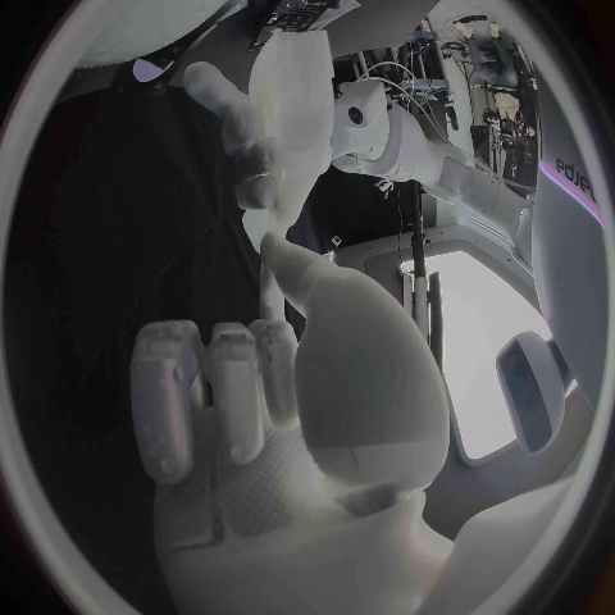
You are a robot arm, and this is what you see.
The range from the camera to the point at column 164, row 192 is 43.0 centimetres.
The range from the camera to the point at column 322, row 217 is 287.8 centimetres.
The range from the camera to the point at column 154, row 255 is 41.5 centimetres.
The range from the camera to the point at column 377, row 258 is 260.2 centimetres.
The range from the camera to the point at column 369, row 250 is 285.5 centimetres.
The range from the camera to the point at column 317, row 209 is 277.8 centimetres.
